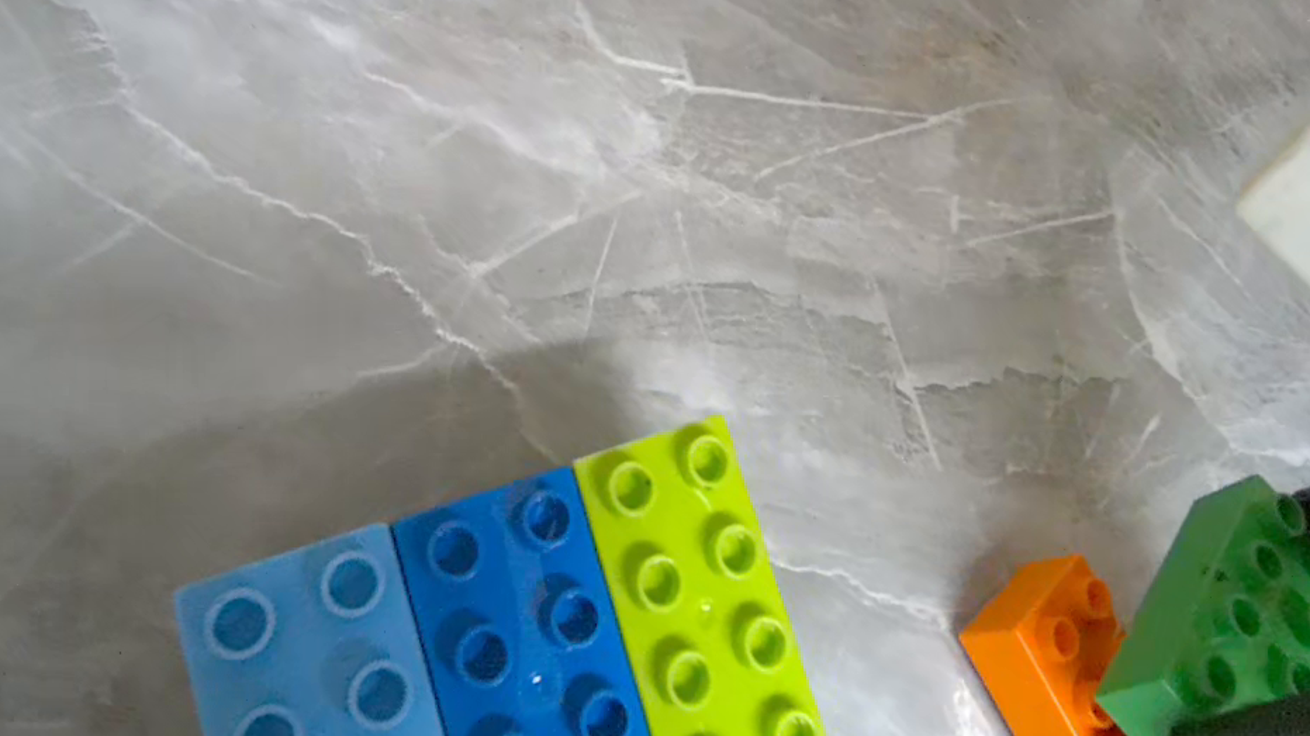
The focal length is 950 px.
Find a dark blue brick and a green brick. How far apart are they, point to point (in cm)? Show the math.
Dark blue brick: at (503, 565), depth ≈ 15.8 cm
Green brick: at (719, 670), depth ≈ 16.8 cm
Offset in the image plane ≈ 4.1 cm
Depth offset = 16.8 - 15.8 = 1.0 cm
Total distance = √(offset in the image plane² + depth offset²) = √(4.1² + 1.0²) = 4.2 cm
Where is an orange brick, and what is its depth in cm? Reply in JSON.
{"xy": [1037, 641], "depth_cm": 21.8}
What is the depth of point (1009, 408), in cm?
26.3
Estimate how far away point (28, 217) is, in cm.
17.7
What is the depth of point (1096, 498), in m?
0.267
